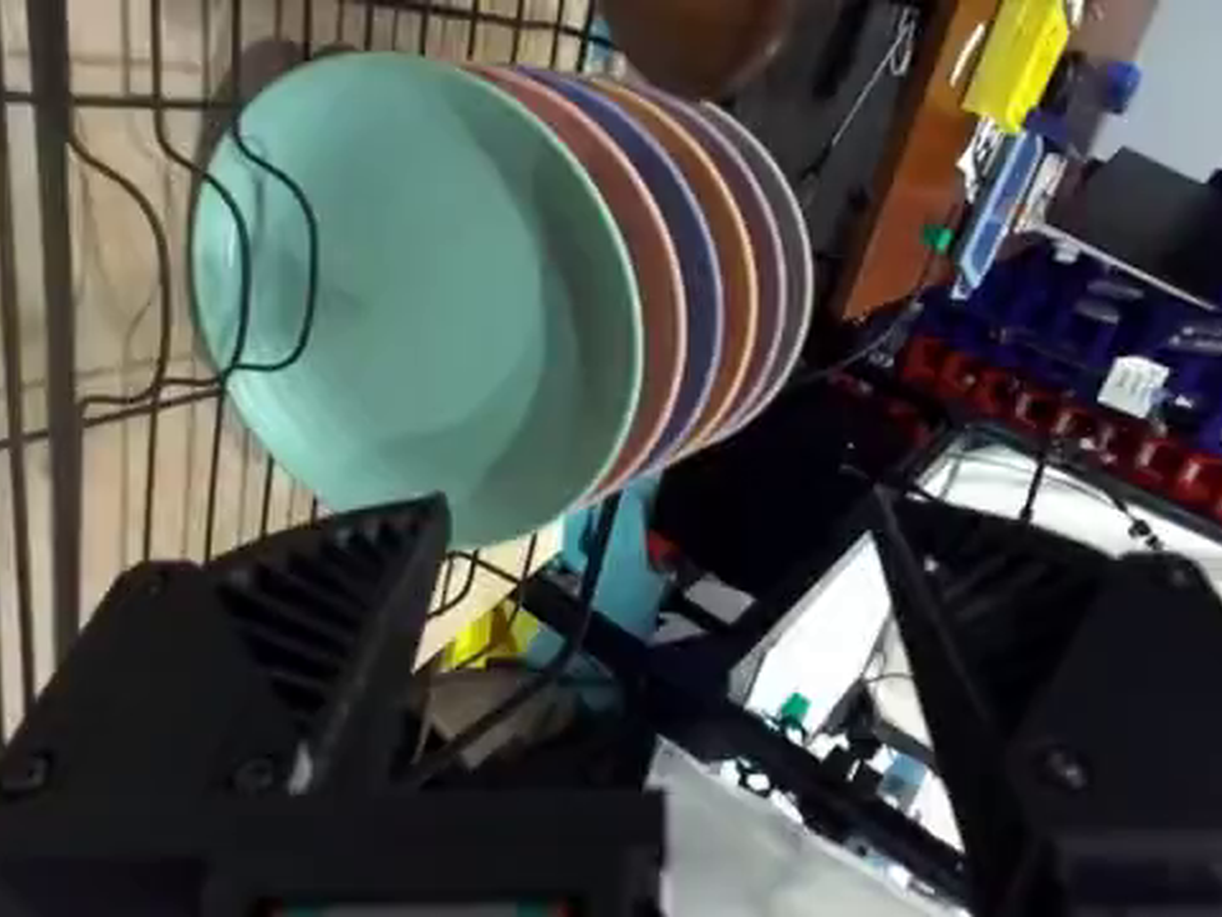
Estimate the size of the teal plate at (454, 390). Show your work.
Physical span ~ 16.9 cm
Opposite edges: (302, 67), (533, 529)
Span in pixels = sqrt((533 - 302)**2 + (529 - 67)**2) = 517 px
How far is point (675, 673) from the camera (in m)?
1.531
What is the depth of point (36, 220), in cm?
29.4
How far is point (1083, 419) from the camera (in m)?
5.138
